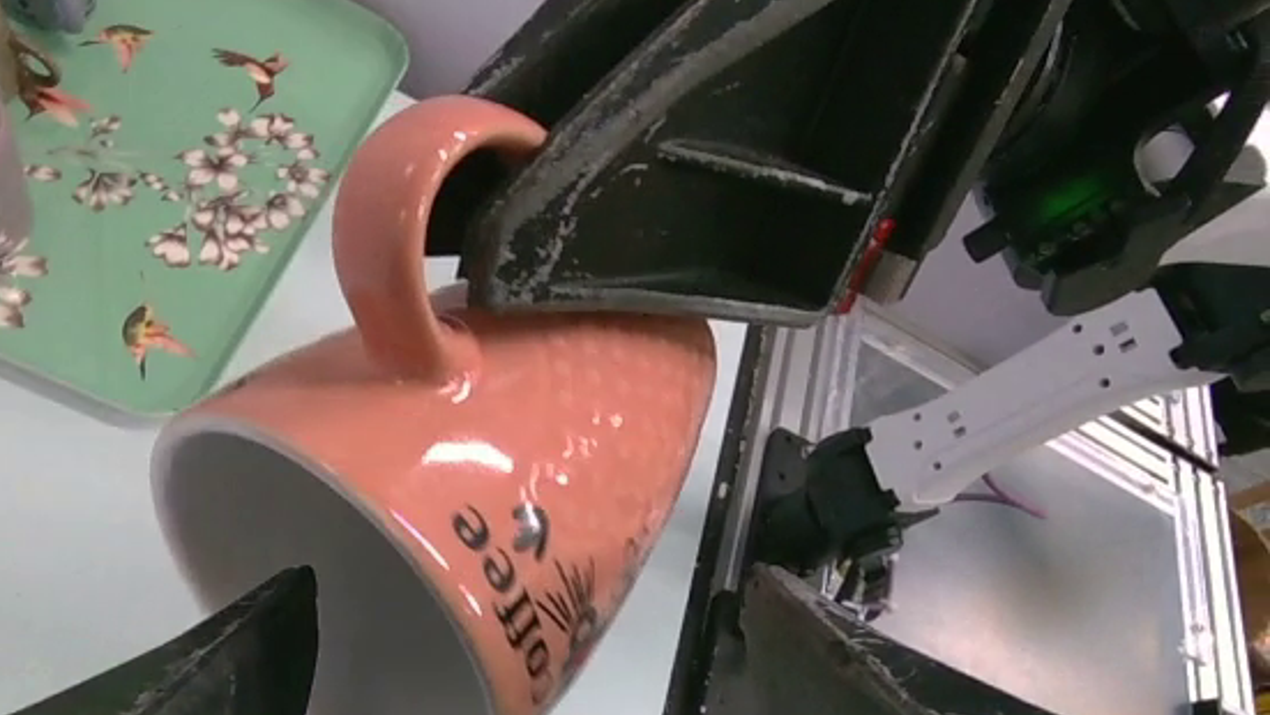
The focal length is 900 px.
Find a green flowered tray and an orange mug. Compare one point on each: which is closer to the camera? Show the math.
Green flowered tray: at (180, 183), depth ≈ 66.4 cm
Orange mug: at (473, 471), depth ≈ 11.7 cm
Comparison: 11.7 < 66.4
Closer to the camera: orange mug
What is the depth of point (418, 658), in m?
0.145
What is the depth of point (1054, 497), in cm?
89.8
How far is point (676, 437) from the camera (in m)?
0.153
